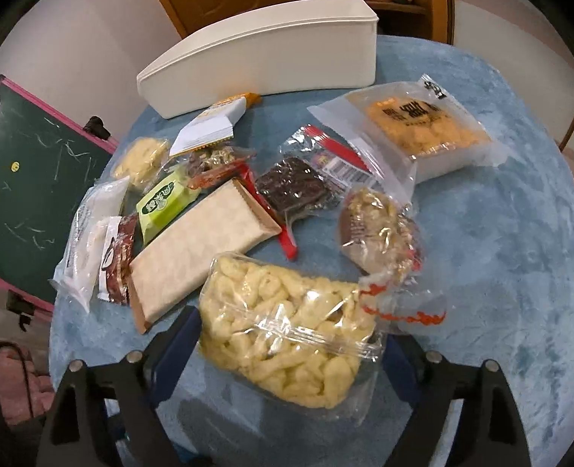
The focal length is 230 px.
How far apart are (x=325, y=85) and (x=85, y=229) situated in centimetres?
28.6

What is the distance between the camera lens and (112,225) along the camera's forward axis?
7.02 inches

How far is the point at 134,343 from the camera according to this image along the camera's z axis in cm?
13.4

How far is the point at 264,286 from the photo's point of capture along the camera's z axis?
0.103 meters

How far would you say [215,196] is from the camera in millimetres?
155

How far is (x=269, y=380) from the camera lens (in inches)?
3.41

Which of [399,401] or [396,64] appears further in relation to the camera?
[396,64]

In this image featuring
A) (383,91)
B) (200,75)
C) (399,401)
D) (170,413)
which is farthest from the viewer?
(200,75)

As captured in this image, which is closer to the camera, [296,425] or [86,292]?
[296,425]

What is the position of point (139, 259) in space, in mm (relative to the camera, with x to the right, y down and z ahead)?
(-116, 19, 155)

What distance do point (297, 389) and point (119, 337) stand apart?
0.507 ft

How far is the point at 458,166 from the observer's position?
12.1cm

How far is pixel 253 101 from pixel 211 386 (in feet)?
0.850

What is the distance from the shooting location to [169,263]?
144 millimetres

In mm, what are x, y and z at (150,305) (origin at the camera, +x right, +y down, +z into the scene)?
(-95, 49, 136)

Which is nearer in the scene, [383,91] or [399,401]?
[399,401]

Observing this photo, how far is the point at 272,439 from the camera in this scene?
0.291 feet

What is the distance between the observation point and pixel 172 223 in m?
0.158

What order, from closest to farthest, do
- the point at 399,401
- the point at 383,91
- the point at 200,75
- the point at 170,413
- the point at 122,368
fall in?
1. the point at 122,368
2. the point at 399,401
3. the point at 170,413
4. the point at 383,91
5. the point at 200,75

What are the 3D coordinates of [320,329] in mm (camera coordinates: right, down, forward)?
(14, 40, 89)

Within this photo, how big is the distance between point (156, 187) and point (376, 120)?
0.184m

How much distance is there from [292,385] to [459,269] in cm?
10.9

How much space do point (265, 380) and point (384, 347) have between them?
5.5cm
